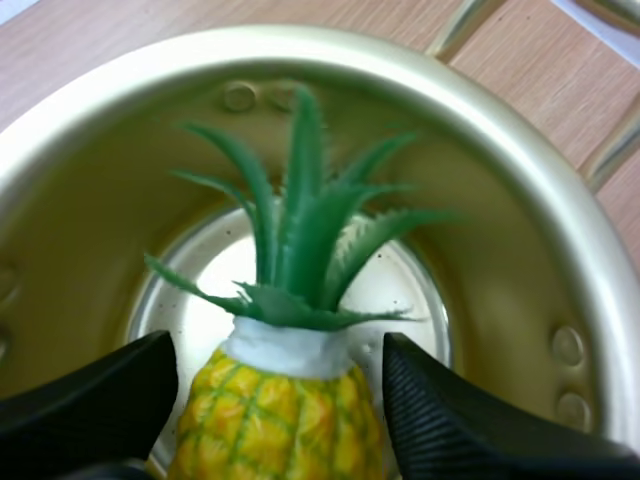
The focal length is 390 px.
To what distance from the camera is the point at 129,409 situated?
91 mm

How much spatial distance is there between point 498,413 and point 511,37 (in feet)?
0.522

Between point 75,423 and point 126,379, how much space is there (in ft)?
0.056

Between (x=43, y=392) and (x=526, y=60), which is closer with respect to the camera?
(x=43, y=392)

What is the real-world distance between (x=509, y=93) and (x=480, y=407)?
136mm

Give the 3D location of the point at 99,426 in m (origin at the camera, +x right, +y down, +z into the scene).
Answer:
(-0.046, 0.038, 0.080)

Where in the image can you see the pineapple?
(275, 419)

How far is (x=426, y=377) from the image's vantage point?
0.082 meters

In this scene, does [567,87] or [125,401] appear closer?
[125,401]

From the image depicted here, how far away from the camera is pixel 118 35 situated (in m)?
0.165

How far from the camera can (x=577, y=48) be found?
0.160 metres

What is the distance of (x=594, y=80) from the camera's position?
0.513 feet

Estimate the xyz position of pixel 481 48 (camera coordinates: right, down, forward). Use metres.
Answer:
(0.067, -0.083, 0.162)

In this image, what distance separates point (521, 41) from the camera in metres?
0.162

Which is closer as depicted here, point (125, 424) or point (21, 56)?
point (125, 424)

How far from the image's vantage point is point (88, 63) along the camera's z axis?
6.39 inches

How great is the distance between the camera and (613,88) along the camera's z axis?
0.155 m

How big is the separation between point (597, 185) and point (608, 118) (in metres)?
0.029
